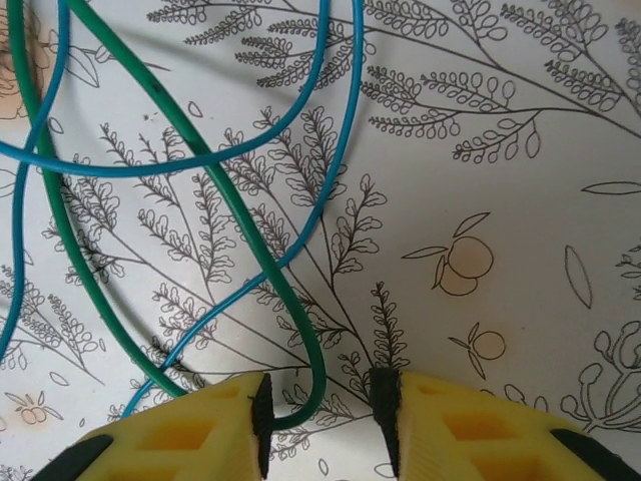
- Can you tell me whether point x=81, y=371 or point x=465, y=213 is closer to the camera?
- point x=465, y=213
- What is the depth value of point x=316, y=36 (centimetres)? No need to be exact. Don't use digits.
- eight centimetres
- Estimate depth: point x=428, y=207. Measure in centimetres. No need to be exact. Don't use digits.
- eight centimetres
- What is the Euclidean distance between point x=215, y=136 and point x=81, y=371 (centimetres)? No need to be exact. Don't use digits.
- eight centimetres
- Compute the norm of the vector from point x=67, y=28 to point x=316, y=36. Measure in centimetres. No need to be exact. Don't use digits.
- six centimetres
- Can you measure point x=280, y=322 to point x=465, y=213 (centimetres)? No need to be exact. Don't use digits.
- five centimetres
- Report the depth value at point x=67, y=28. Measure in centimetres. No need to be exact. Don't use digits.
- nine centimetres
